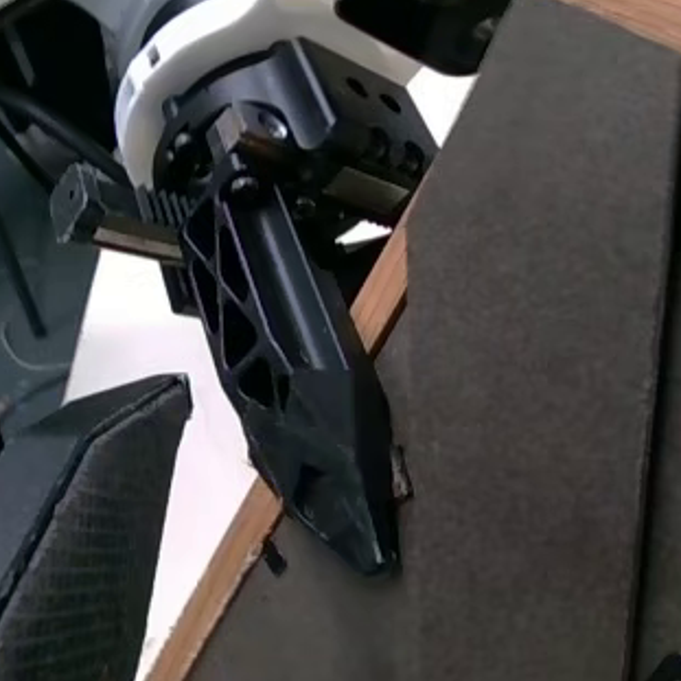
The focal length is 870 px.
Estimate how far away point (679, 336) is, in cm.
11.3
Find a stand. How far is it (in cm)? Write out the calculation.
Pixel: (550, 432)
Edge pixels: (403, 404), (652, 429)
Size in the image = √((652 - 403)² + (429 - 404)²) = 250 px
Physical size ≈ 3.5 cm
Distance = focal length × physical size / size in the image = 870 × 3.5 / 250 = 12.2 cm
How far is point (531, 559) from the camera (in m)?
0.115
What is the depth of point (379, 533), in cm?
12.5
